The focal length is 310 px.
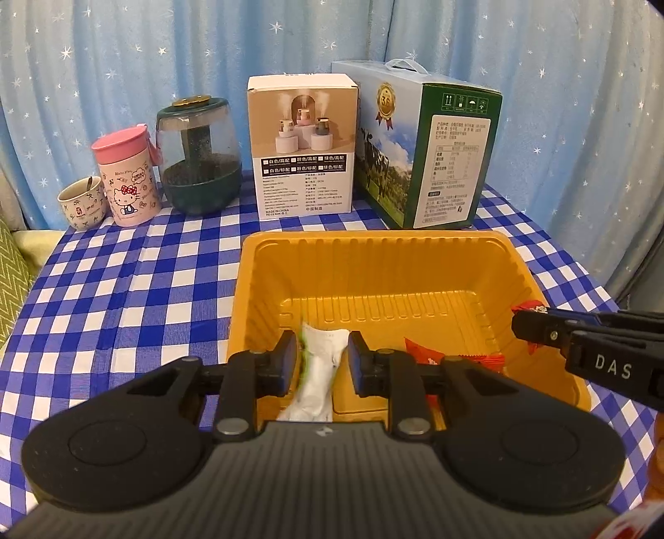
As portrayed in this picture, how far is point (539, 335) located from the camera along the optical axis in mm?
145

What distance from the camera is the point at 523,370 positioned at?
0.232m

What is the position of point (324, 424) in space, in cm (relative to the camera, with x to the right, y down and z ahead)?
(0.0, 3.5, 6.1)

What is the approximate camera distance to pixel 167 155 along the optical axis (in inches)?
14.67

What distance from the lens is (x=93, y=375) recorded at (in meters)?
0.227

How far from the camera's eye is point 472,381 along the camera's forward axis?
3.15 inches

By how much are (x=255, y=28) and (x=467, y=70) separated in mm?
474

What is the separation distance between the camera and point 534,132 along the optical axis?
599mm

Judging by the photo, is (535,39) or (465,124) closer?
(465,124)

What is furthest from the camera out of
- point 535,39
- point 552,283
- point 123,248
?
point 535,39

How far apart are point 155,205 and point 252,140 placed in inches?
7.98

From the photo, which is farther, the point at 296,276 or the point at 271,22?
the point at 271,22

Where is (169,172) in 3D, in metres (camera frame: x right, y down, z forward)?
(-0.215, -0.126, 0.385)

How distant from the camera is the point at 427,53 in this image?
0.481 m

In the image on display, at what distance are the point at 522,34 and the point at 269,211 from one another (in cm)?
68.2

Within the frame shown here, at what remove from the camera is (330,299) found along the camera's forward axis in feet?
1.021

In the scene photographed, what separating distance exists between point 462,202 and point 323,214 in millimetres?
195
